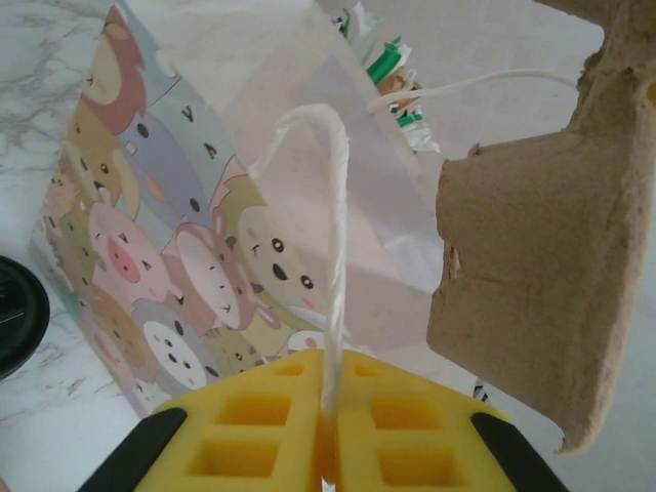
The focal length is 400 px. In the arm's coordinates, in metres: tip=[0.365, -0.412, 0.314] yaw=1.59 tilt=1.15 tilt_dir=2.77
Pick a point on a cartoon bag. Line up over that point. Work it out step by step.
Cartoon bag: at (165, 250)
Where the gripper would land: (74, 421)
Error right in the image ≈ -0.016 m, ignoring height (the point only appears right of the landing spot because of the viewpoint)
Error up in the image ≈ 0.066 m
Image right, in the arm's axes = (cos(yaw), sin(yaw)) = (cos(1.59), sin(1.59)) = (-0.019, 1.000)
Image up, in the arm's axes = (-sin(yaw), cos(yaw)) = (-1.000, -0.019)
Move = error right × image right + error up × image up = -0.016 × (-0.019, 1.000) + 0.066 × (-1.000, -0.019) = (-0.066, -0.017) m
Target = tip + move = (0.365, -0.412) + (-0.066, -0.017) = (0.299, -0.429) m
Length of the move = √((-0.066)² + (-0.017)²) = 0.068 m
Lined up before moving (within 0.02 m)? 0.068 ≥ 0.02, so no
